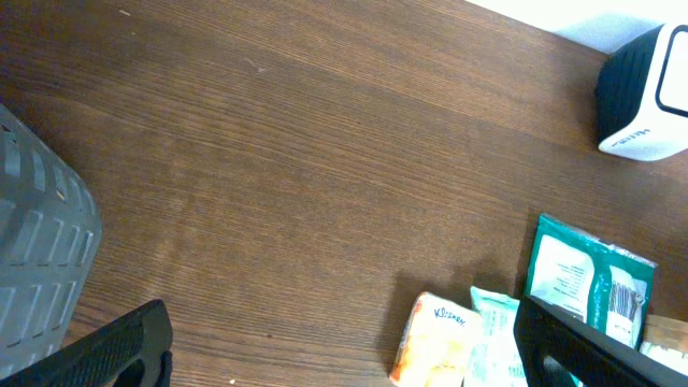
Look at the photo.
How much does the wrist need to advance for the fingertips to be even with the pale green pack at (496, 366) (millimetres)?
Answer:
126mm.
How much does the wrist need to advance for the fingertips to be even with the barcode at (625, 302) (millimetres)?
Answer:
189mm.
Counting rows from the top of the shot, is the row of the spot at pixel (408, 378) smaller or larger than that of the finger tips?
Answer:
Larger.
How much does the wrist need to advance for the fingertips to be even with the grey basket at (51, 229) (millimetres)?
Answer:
87mm.
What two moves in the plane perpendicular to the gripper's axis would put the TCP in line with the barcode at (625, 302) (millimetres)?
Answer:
Right 277mm, down 174mm.
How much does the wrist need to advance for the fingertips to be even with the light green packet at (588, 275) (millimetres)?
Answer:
202mm.
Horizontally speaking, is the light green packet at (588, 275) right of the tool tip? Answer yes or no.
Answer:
Yes.
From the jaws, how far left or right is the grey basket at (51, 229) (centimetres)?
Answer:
Left 15.7cm.
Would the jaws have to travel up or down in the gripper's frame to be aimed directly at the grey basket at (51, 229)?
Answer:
Down.
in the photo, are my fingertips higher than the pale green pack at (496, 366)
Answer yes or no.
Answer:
Yes.
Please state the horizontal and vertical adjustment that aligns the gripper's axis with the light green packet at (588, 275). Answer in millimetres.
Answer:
Right 241mm, down 151mm.
